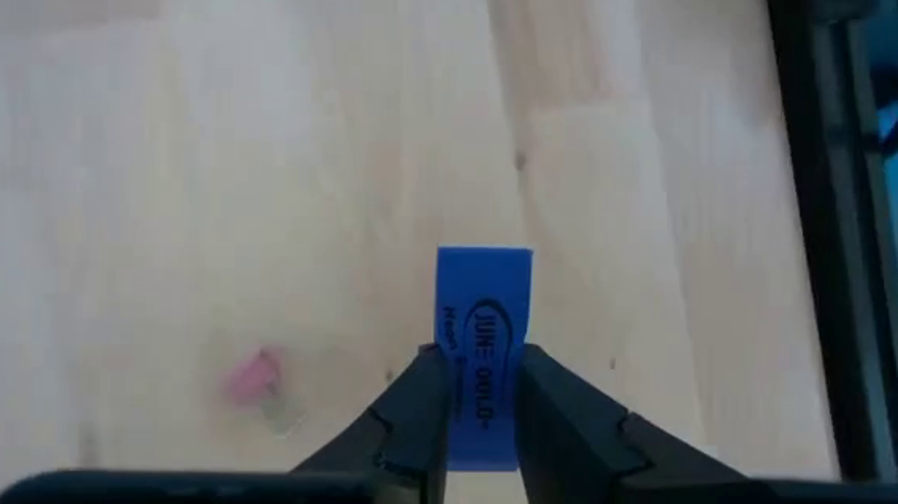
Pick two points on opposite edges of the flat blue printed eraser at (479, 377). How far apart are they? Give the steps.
Real size: about 4.3 cm
Edge pixels: (476, 470), (485, 247)
Size in the image = sqrt((485 - 476)^2 + (470 - 247)^2) = 223 px
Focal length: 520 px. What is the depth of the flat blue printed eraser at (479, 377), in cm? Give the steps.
Distance from the camera = focal length * real size / size in the image = 520 * 4.3 / 223 = 10.0 cm
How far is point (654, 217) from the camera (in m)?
0.166
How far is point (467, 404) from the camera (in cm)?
9.9
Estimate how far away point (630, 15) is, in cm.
16.4
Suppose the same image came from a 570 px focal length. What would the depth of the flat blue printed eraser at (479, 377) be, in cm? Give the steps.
Distance from the camera = focal length * real size / size in the image = 570 * 4.3 / 223 = 11.0 cm
